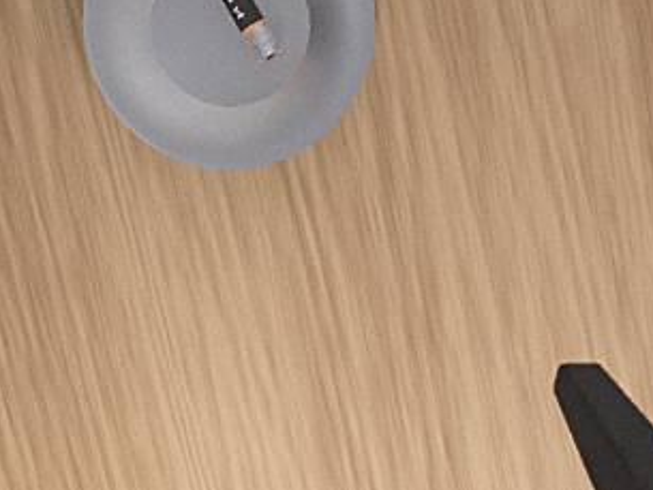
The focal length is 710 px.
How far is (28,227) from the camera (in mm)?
385

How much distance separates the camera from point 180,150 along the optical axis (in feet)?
1.21

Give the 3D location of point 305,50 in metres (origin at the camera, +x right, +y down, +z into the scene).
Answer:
(-0.012, -0.105, 0.375)

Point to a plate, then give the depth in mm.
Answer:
(191, 37), 370 mm

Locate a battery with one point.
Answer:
(245, 13)

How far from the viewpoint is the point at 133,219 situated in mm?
388

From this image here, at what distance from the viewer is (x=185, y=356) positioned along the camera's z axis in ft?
1.32

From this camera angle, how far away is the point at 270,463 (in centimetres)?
41.6

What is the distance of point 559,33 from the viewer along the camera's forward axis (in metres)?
0.39

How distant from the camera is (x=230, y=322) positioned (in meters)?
0.40

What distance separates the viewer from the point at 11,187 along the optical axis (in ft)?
1.25
